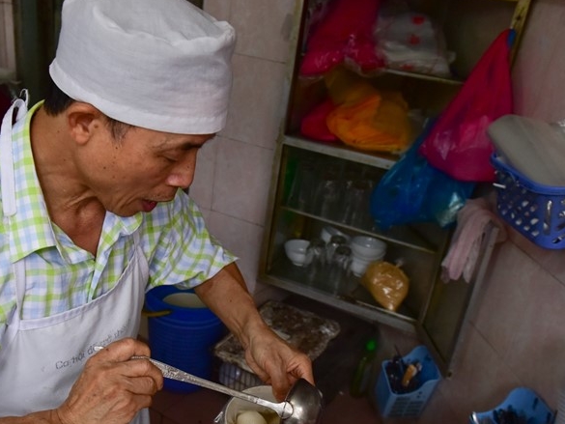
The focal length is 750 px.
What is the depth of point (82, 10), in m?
0.93
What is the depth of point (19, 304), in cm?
103.8
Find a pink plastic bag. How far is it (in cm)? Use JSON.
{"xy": [473, 119], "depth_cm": 163.2}
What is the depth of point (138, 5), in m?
0.92
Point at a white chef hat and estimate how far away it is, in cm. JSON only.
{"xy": [144, 55], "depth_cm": 91.0}
